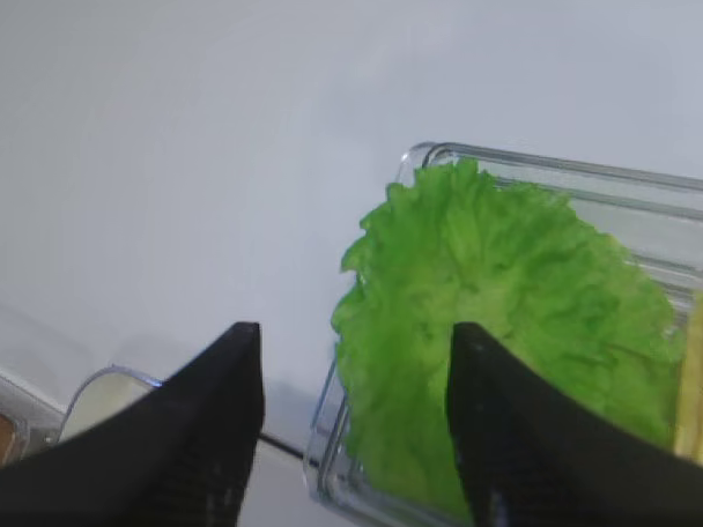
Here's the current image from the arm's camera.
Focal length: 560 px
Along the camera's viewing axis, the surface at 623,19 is 27.2 cm out.
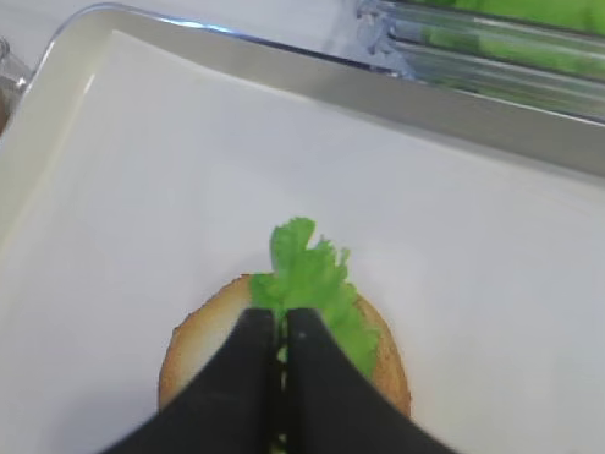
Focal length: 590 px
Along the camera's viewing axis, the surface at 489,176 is 23.5 cm out.
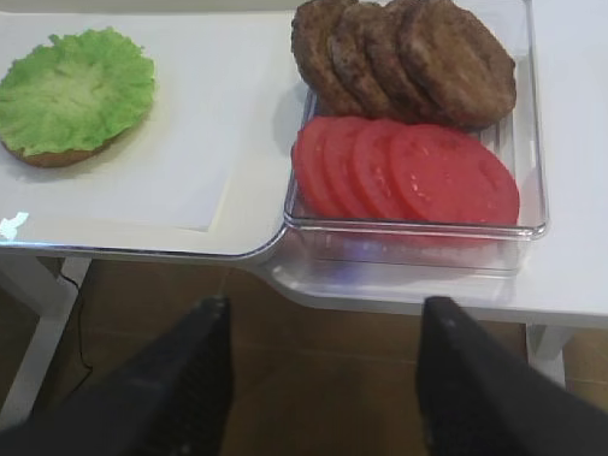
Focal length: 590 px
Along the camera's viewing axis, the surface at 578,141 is 36.2 cm out.
